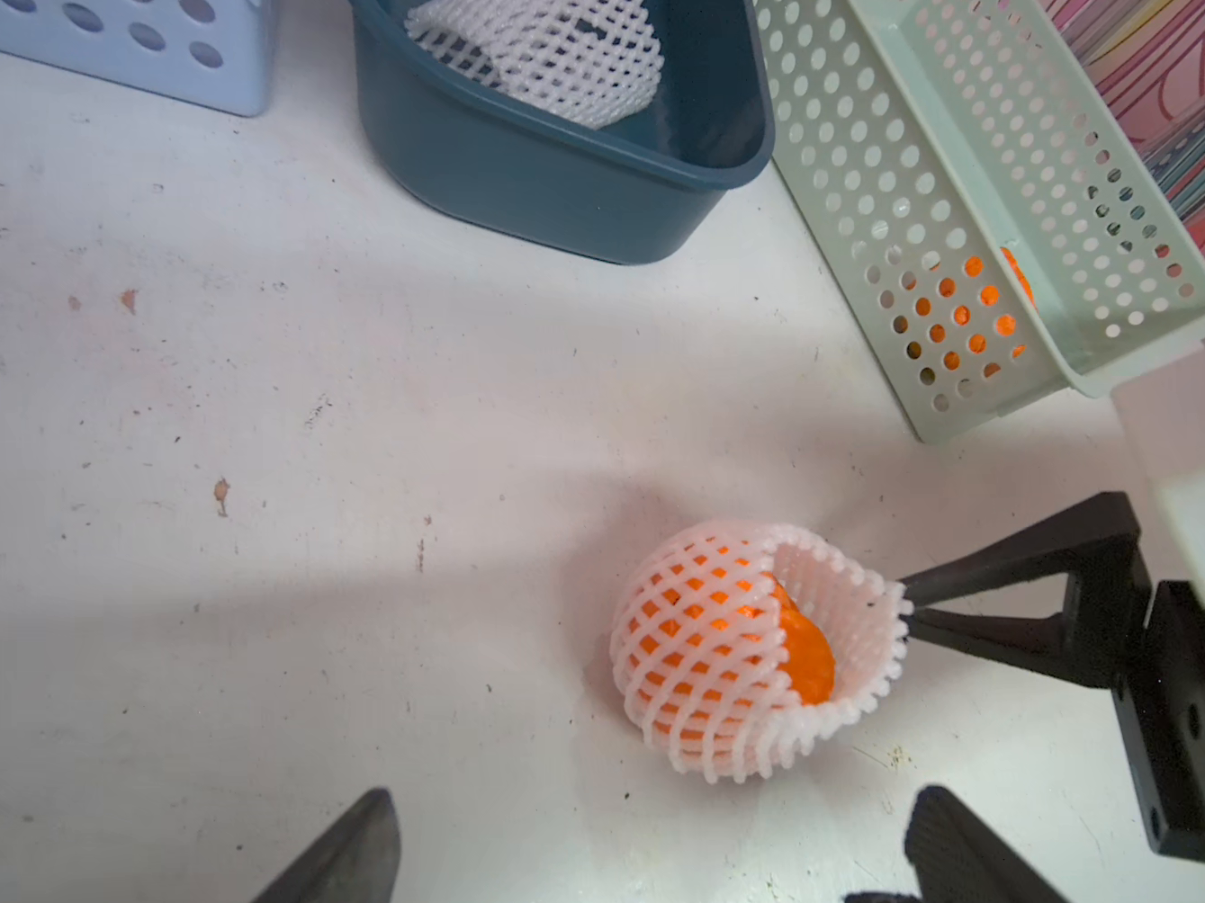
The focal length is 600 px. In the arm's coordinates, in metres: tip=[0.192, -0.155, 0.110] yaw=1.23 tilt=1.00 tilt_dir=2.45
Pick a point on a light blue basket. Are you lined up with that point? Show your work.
Light blue basket: pixel (156, 21)
Spot straight below the gripper: (491, 806)
Error right in the image: about -0.130 m
Error up in the image: about 0.197 m
Image right, in the arm's axes = (cos(yaw), sin(yaw)) = (cos(1.23), sin(1.23)) = (0.334, 0.942)
Image up, in the arm's axes = (-sin(yaw), cos(yaw)) = (-0.942, 0.334)
Move = error right * image right + error up * image up = -0.130 * (0.334, 0.942) + 0.197 * (-0.942, 0.334) = (-0.229, -0.057) m
Goal = tip + move = (0.192, -0.155) + (-0.229, -0.057) = (-0.037, -0.212) m
Distance to move = sqrt((-0.229)^2 + (-0.057)^2) = 0.236 m
Lined up (within 0.02 m)? 0.236 >= 0.02, so no
